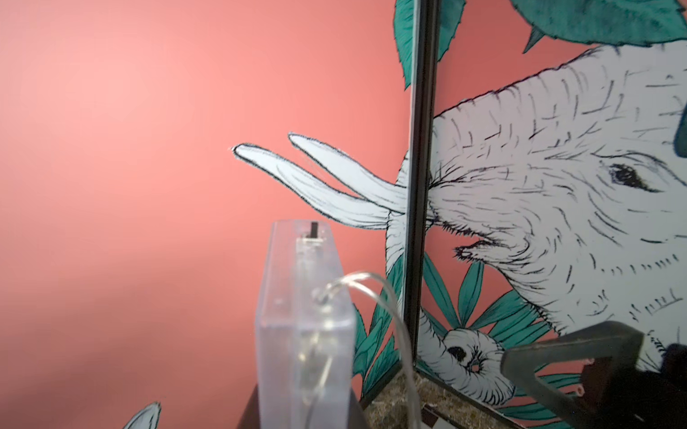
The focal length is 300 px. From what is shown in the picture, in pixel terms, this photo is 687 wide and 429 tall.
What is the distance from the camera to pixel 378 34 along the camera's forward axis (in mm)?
556

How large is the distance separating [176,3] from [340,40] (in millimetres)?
259

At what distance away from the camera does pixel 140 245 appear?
299mm

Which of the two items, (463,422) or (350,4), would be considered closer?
(350,4)

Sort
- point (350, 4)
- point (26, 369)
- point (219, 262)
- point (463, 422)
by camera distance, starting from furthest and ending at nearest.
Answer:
point (463, 422) → point (350, 4) → point (219, 262) → point (26, 369)

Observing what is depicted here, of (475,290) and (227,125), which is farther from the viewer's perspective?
(475,290)

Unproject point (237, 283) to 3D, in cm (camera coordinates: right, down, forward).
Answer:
(-15.1, 9.1, 40.3)

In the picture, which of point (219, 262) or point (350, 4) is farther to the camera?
point (350, 4)

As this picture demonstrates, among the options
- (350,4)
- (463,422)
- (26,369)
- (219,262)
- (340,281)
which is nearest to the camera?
(340,281)

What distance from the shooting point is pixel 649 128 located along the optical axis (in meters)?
0.484

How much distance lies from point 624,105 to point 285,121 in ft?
1.575

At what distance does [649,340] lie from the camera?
1.755 ft

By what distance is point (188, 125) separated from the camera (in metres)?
0.326

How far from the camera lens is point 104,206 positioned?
0.268 metres

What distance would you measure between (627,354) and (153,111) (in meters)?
0.414

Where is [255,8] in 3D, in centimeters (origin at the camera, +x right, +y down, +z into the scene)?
(-11.3, -24.0, 37.3)

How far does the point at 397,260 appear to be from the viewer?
0.732 metres

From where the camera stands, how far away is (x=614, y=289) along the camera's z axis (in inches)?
21.57

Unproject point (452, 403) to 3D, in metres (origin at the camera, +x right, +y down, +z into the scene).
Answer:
(0.230, 0.386, 0.682)

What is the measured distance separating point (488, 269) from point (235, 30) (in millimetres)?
616

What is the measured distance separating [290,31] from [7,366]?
18.38 inches

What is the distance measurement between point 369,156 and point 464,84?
222mm

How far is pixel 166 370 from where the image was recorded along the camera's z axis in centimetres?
33.8
